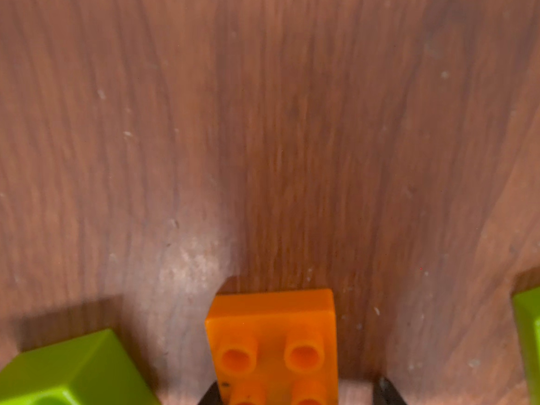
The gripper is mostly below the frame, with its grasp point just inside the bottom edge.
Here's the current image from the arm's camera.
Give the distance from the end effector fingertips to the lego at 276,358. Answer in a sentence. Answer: Distance from the claw tips to the lego at 276,358 is estimated at 27 millimetres.
